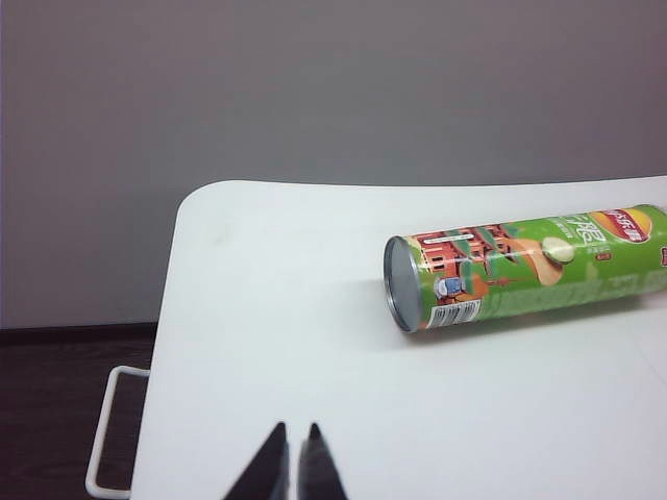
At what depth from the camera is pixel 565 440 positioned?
0.931 ft

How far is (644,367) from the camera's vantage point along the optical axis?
0.325 meters

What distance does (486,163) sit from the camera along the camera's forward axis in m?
0.888

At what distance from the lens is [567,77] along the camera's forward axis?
0.784 m

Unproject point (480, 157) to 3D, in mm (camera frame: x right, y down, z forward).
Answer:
(257, -174, 879)

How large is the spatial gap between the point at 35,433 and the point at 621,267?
111.1cm

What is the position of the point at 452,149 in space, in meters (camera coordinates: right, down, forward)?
(0.200, -0.185, 0.859)

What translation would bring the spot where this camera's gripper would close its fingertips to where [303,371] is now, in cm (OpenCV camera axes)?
(-1.6, 4.1, 21.7)

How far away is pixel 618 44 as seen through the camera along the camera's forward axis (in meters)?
0.754

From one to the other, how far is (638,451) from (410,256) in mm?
176

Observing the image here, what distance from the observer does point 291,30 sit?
683mm

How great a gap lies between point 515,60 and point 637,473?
655 millimetres

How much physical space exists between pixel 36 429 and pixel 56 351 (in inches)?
7.53

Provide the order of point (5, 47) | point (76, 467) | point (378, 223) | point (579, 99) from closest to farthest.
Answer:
point (378, 223)
point (5, 47)
point (579, 99)
point (76, 467)

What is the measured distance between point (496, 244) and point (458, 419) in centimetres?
11.4

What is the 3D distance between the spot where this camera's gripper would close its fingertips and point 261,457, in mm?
12

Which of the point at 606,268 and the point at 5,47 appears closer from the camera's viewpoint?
the point at 606,268

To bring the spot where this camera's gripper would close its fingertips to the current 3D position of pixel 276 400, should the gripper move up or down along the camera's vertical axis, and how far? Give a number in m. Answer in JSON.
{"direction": "down", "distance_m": 0.055}

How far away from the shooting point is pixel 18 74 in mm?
684

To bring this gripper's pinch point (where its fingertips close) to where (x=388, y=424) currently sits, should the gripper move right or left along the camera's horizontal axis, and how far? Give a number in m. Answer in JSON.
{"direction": "right", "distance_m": 0.037}

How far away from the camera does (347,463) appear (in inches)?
10.58

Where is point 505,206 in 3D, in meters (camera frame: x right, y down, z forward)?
(0.157, -0.043, 0.454)

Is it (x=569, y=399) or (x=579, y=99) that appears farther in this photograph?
(x=579, y=99)

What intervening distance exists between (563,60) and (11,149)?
0.899m

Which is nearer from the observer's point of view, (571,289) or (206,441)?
(206,441)

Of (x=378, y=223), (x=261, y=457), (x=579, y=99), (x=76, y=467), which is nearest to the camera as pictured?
(x=261, y=457)

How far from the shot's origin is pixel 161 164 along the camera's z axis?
2.676 feet
